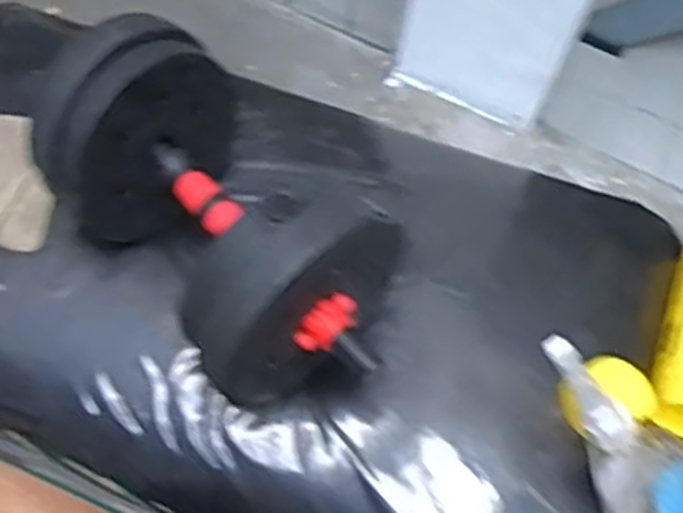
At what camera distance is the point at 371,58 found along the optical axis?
1812 millimetres

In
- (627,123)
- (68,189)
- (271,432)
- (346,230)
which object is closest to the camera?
(346,230)

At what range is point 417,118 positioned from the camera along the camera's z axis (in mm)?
1664

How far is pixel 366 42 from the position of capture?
1.818 meters

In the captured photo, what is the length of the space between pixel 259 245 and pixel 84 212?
210 mm

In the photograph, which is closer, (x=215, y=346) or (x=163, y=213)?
(x=215, y=346)

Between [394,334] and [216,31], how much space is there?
107.7cm

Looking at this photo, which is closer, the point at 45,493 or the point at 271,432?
the point at 271,432

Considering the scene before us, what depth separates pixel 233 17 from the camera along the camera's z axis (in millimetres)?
1855

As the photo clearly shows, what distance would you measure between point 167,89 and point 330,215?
21.3 centimetres

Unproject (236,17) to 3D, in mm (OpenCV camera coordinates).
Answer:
(-228, -520, 1856)

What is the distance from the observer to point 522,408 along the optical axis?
0.808 meters

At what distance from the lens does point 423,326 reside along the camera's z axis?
101.3 cm

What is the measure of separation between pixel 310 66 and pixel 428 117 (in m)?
0.326

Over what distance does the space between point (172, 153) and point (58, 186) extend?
0.102 metres

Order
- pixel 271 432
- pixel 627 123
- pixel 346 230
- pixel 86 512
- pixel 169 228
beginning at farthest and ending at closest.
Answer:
pixel 627 123, pixel 86 512, pixel 271 432, pixel 169 228, pixel 346 230

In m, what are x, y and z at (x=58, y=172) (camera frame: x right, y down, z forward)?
(-0.239, -0.071, 0.713)

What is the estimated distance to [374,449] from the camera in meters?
0.976

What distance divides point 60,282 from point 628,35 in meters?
1.741

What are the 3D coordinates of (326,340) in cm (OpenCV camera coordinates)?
(-1.2, 6.6, 66.9)

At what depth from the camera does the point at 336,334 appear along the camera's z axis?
67.0 cm

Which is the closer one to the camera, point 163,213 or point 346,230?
point 346,230

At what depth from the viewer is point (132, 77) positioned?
2.285ft
